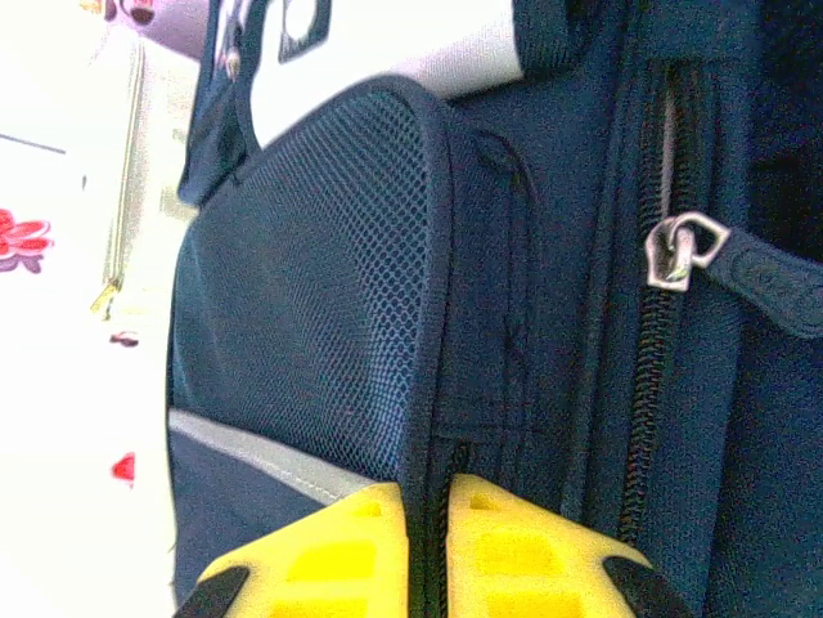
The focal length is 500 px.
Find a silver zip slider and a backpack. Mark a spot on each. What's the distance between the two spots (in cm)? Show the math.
Silver zip slider: pixel (673, 254), depth ~ 9.9 cm
Backpack: pixel (538, 282), depth ~ 10.5 cm
Offset in the image plane ~ 2.6 cm
Depth offset = 10.5 - 9.9 = 0.6 cm
Straight-line distance = sqrt(offset in the image plane**2 + depth offset**2) = sqrt(2.6**2 + 0.6**2) = 2.7 cm
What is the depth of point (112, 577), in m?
0.595
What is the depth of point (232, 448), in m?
0.164
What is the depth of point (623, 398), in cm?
10.4
